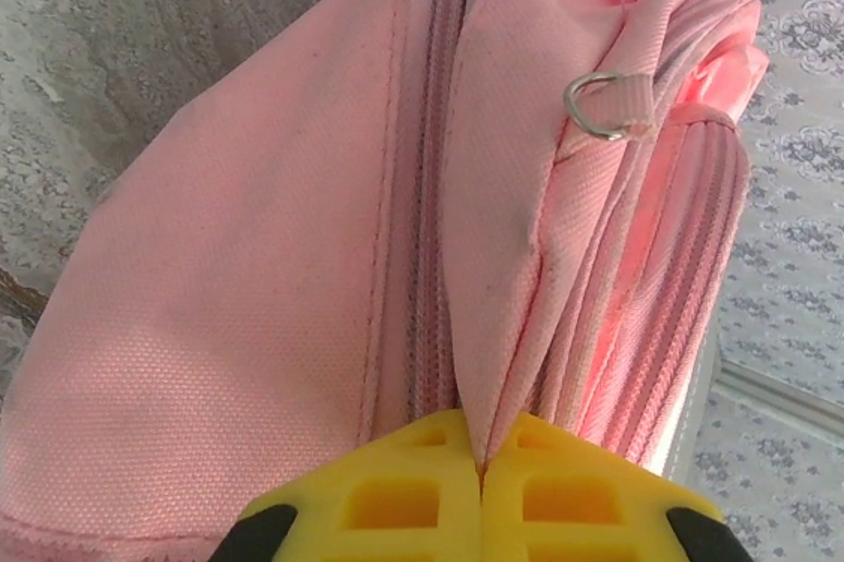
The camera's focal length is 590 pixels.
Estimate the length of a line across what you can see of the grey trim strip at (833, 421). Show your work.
Real size ≈ 4.9 cm
Endpoints: (826, 439), (840, 406)
Size in pixels = sqrt((840 - 826)^2 + (439 - 406)^2) = 36 px
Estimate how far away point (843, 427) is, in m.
0.761
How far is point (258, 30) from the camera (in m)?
0.218
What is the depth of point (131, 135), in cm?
19.5
